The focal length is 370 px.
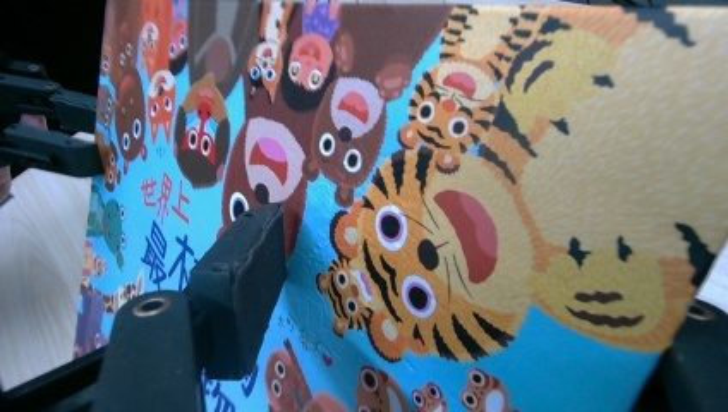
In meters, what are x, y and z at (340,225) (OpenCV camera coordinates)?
(-0.005, 0.005, 0.088)

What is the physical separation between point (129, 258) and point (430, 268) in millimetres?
187

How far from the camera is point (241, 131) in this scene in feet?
0.435

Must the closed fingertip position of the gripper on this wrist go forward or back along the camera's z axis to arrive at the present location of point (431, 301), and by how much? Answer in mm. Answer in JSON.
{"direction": "back", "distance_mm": 39}

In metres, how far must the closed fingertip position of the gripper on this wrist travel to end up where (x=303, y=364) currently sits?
0.054

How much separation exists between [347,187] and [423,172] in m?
0.021

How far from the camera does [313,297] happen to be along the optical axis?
98 millimetres

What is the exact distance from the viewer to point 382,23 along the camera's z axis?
0.246 feet

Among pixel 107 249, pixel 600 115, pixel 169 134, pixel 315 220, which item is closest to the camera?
pixel 600 115

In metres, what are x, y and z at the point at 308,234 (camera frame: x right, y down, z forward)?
(-0.014, 0.007, 0.092)

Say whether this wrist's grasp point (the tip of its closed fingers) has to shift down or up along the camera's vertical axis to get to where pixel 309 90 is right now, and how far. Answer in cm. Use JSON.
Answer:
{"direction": "up", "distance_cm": 4.1}

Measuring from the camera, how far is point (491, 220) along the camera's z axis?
0.064 meters

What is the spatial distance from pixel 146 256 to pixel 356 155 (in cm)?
14.0

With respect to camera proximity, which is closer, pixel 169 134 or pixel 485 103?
pixel 485 103

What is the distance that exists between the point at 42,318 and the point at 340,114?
1.165ft

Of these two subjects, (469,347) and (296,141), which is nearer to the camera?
(469,347)

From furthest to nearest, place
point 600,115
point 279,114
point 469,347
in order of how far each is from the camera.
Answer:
point 279,114 > point 469,347 > point 600,115

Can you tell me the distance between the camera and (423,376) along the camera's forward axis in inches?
3.75

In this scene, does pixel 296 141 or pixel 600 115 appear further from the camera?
pixel 296 141

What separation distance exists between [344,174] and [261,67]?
55mm

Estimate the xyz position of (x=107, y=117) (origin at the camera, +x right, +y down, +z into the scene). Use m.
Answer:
(-0.140, -0.048, 0.203)

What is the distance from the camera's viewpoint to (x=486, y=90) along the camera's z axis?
6.3cm

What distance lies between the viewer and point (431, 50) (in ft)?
0.226

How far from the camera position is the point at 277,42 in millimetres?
119

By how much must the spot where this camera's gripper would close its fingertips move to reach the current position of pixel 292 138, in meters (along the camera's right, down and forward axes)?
(-0.031, -0.028, 0.004)

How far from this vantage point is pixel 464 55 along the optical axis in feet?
0.214

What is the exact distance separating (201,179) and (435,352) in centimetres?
11.0
